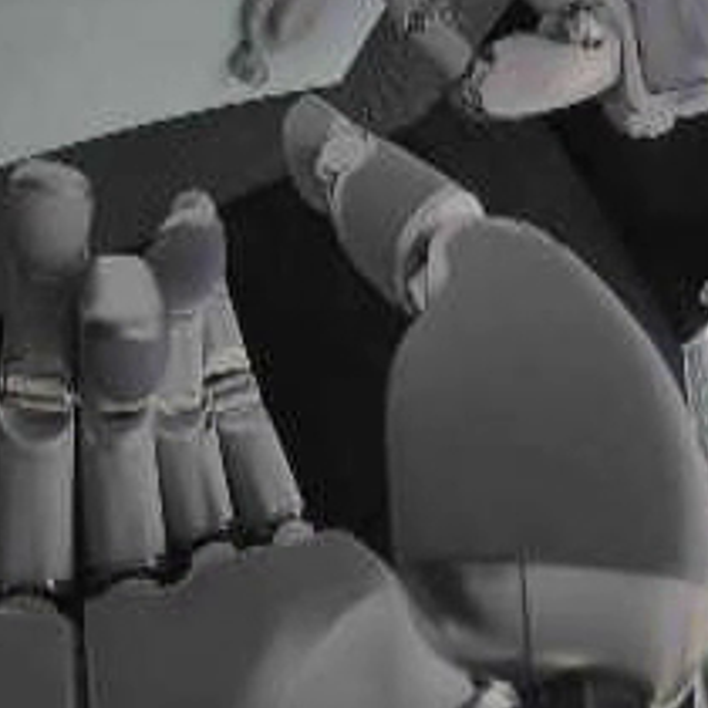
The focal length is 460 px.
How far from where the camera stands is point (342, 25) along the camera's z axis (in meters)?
0.306

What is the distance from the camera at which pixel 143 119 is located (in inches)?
8.75

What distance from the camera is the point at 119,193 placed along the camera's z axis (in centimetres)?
26.3

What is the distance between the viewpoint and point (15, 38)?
12.3 centimetres

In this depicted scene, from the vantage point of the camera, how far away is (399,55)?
440 millimetres

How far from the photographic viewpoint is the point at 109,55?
169 mm

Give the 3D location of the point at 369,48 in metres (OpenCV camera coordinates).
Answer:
(0.017, -0.222, 0.374)

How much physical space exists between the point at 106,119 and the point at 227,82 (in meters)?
0.086

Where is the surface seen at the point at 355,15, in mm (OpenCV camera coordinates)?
(4, -208, 308)

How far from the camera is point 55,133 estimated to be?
0.177 metres

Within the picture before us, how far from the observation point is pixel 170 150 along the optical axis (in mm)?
272

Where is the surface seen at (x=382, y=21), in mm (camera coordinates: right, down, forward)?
(29, -232, 352)

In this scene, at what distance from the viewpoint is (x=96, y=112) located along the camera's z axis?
19.0 cm
